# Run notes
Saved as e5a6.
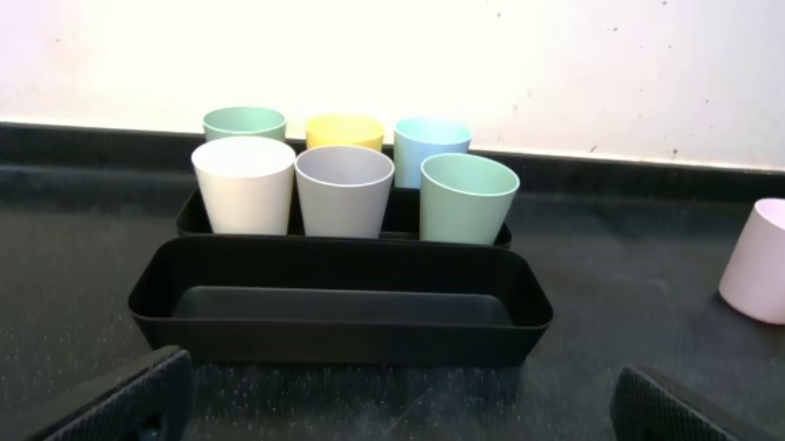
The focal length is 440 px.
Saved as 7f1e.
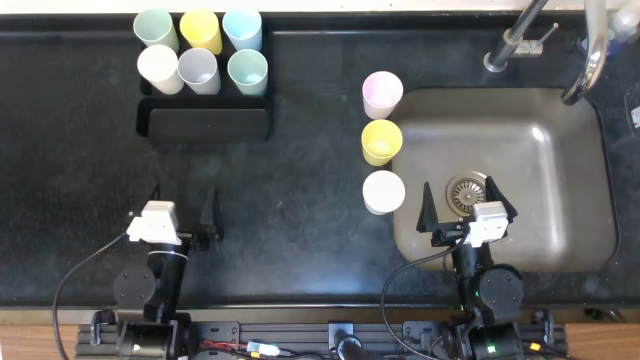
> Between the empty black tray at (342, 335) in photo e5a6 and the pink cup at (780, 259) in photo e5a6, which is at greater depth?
the pink cup
